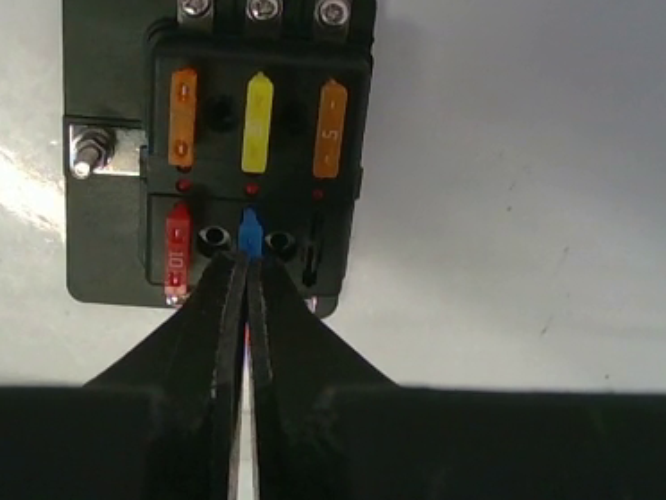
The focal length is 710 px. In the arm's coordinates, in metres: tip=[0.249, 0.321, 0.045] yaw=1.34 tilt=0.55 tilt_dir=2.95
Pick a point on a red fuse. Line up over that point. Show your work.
Red fuse: pixel (176, 276)
Spot straight below the gripper: (235, 247)
Offset right in the picture ≈ -0.013 m
Offset up in the picture ≈ -0.006 m
Picture right, in the arm's axes = (cos(yaw), sin(yaw)) = (cos(1.34), sin(1.34)) = (0.229, 0.973)
Picture up, in the arm's axes = (-sin(yaw), cos(yaw)) = (-0.973, 0.229)
Move = offset right * picture right + offset up * picture up = -0.013 * (0.229, 0.973) + (-0.006) * (-0.973, 0.229) = (0.003, -0.014) m
New position = tip + move = (0.249, 0.321) + (0.003, -0.014) = (0.252, 0.307) m
Distance to move = sqrt(0.003^2 + (-0.014)^2) = 0.014 m
Already lined up (within 0.02 m)? 0.014 < 0.02, so yes
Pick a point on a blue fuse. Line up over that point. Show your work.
Blue fuse: pixel (247, 232)
Spot straight below the gripper: (235, 247)
Offset right in the picture ≈ 0.003 m
Offset up in the picture ≈ 0.005 m
Picture right, in the arm's axes = (cos(yaw), sin(yaw)) = (cos(1.34), sin(1.34)) = (0.229, 0.973)
Picture up, in the arm's axes = (-sin(yaw), cos(yaw)) = (-0.973, 0.229)
Move = offset right * picture right + offset up * picture up = 0.003 * (0.229, 0.973) + 0.005 * (-0.973, 0.229) = (-0.004, 0.004) m
New position = tip + move = (0.249, 0.321) + (-0.004, 0.004) = (0.245, 0.325) m
Distance to move = sqrt((-0.004)^2 + 0.004^2) = 0.006 m
Already lined up (within 0.02 m)? 0.006 < 0.02, so yes
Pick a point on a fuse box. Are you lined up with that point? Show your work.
Fuse box: pixel (215, 88)
Spot straight below the gripper: (235, 247)
Offset right in the picture ≈ -0.003 m
Offset up in the picture ≈ 0.036 m
Picture right, in the arm's axes = (cos(yaw), sin(yaw)) = (cos(1.34), sin(1.34)) = (0.229, 0.973)
Picture up, in the arm's axes = (-sin(yaw), cos(yaw)) = (-0.973, 0.229)
Move = offset right * picture right + offset up * picture up = -0.003 * (0.229, 0.973) + 0.036 * (-0.973, 0.229) = (-0.036, 0.005) m
New position = tip + move = (0.249, 0.321) + (-0.036, 0.005) = (0.213, 0.326) m
Distance to move = sqrt((-0.036)^2 + 0.005^2) = 0.036 m
Lined up (within 0.02 m)? 0.036 >= 0.02, so no
